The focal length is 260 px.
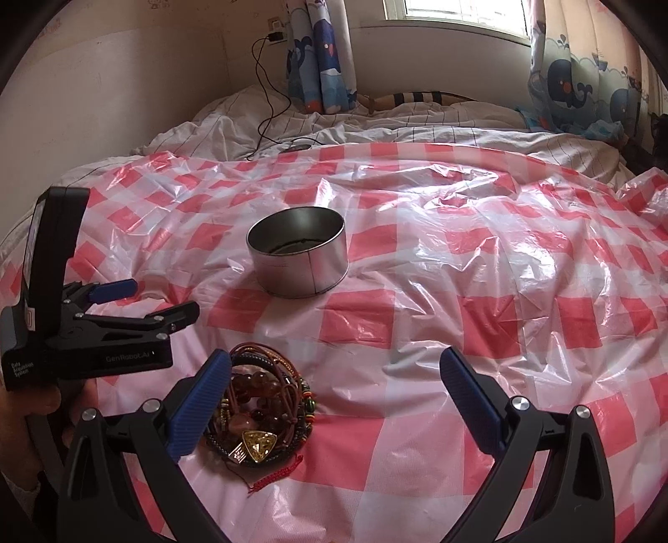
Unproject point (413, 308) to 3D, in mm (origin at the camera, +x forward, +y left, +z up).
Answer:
(200, -63, -22)

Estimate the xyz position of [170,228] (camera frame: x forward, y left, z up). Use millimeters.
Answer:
(367, 282, 89)

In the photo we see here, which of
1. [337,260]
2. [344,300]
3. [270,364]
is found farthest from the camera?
[337,260]

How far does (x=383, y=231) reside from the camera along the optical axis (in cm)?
29.5

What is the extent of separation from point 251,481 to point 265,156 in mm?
709

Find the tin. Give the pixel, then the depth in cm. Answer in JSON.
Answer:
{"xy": [297, 258], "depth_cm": 21.4}

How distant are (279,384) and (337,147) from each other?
0.516 metres

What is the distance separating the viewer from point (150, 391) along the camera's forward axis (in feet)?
0.531

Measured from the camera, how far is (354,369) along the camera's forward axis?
0.177 metres

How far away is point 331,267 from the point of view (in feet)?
0.785

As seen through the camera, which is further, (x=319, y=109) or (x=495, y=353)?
(x=319, y=109)

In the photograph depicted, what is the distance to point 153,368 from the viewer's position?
0.113 meters

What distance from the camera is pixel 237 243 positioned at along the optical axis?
0.307 metres

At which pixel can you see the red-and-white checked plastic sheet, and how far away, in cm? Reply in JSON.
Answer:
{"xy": [459, 259], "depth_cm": 22.5}

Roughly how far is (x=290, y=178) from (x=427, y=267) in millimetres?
326

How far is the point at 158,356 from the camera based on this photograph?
11.4 cm

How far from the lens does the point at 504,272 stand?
0.664ft

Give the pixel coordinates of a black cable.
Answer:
(276, 111)

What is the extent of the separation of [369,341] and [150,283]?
0.990 feet

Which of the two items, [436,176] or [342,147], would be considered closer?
[436,176]
